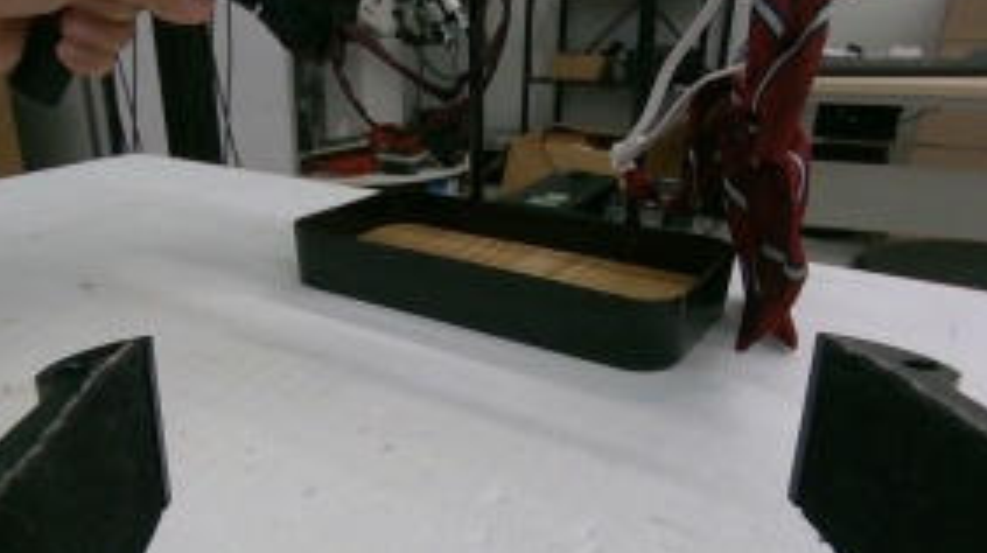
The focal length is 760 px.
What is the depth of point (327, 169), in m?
2.929
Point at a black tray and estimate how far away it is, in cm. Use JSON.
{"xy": [593, 323], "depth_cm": 29.7}
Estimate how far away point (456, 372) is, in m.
0.297
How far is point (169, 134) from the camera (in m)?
1.496
